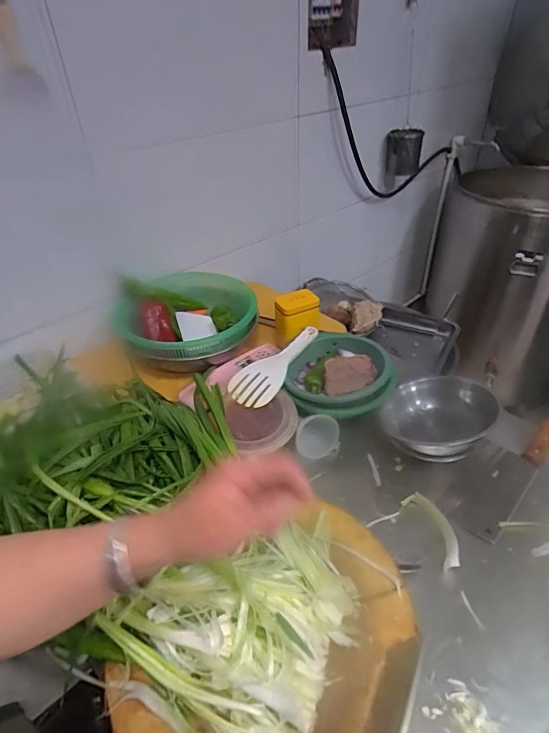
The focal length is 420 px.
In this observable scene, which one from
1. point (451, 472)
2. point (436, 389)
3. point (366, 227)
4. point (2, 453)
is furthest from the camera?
point (366, 227)

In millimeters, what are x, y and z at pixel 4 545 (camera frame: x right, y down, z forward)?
(-208, 138, 327)

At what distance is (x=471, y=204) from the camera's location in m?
1.56

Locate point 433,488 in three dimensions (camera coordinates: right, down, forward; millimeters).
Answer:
(271, 208, 722)

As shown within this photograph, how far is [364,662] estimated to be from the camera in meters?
0.48

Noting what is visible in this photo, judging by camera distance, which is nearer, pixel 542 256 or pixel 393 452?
pixel 393 452

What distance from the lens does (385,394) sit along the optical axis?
793mm

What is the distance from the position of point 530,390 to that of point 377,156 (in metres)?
1.18

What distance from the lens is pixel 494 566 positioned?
617 mm

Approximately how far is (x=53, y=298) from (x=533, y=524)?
1.09 m

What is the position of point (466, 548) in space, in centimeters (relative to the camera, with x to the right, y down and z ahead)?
(29.0, 27.4, 63.9)

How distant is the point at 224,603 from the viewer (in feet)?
1.49

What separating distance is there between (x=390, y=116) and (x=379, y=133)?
0.196 feet

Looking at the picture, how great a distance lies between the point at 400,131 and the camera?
1387 mm

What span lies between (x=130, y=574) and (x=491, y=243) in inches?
65.52

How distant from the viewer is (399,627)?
49.6 centimetres

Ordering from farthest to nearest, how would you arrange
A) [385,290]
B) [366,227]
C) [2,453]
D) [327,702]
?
[385,290] → [366,227] → [2,453] → [327,702]

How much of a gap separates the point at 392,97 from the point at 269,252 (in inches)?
24.29

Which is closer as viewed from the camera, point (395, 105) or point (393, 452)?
point (393, 452)

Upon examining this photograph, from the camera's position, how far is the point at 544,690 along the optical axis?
0.50 metres

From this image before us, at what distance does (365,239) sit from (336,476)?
1.15m

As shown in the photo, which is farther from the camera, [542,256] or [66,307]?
[542,256]

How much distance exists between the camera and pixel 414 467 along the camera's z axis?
2.466 feet
